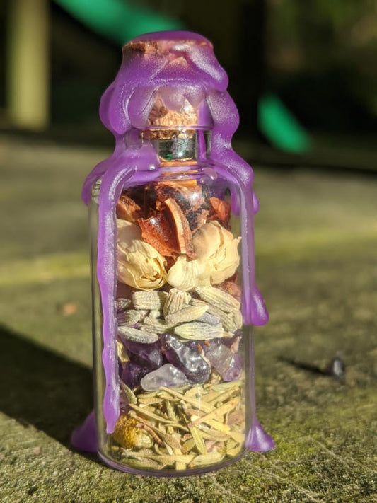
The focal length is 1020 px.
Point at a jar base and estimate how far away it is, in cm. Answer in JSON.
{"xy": [166, 471], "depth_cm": 14.2}
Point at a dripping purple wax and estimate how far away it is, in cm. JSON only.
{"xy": [142, 164], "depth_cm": 14.2}
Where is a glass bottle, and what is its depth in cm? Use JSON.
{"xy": [174, 269], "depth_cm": 14.1}
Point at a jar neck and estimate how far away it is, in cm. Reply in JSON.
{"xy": [175, 143], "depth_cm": 14.4}
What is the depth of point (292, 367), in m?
0.183
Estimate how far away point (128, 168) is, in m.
0.141
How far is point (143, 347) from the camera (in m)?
0.143
